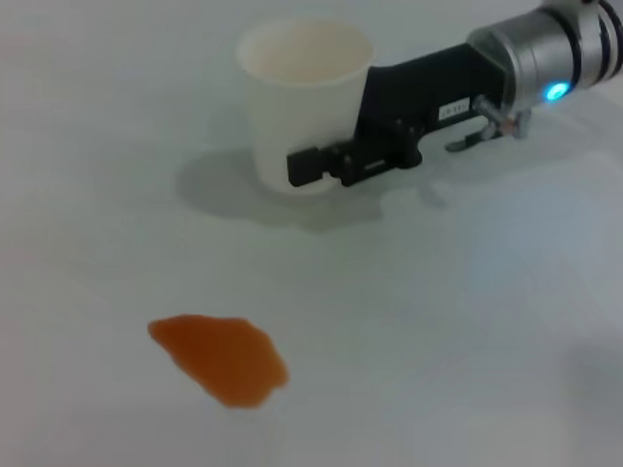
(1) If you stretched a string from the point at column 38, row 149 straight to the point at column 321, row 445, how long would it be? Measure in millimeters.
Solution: 261 mm
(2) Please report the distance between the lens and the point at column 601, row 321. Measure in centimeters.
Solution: 48.2 cm
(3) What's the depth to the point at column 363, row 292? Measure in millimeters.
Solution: 463 mm
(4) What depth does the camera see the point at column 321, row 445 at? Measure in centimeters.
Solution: 37.6 cm
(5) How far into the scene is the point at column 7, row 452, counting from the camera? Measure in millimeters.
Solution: 344 mm
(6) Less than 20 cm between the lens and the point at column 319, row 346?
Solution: no
